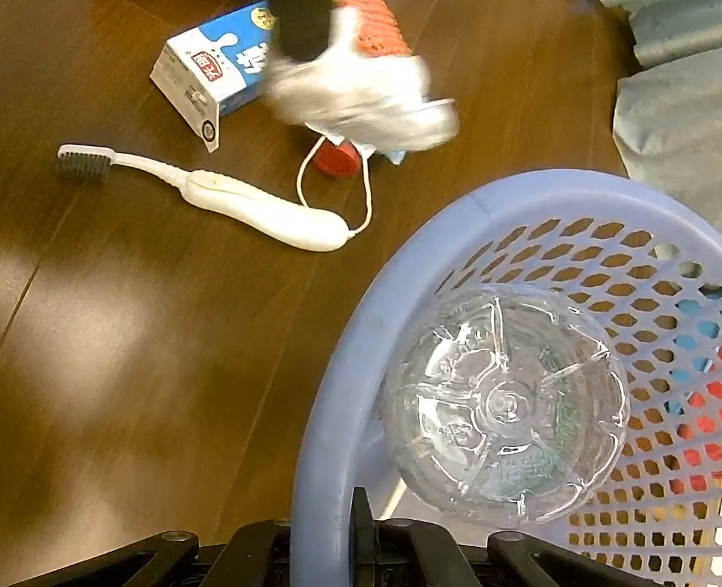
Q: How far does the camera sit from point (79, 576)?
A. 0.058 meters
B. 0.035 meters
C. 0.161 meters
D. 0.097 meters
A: A.
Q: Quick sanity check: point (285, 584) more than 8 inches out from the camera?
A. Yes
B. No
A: B.
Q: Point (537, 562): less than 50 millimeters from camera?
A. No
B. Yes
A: A.
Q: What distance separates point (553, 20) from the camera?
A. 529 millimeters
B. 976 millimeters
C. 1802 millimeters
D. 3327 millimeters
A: A.
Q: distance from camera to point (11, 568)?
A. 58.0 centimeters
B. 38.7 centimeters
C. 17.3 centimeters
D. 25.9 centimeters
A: C.
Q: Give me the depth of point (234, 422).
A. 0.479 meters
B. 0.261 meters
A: B.
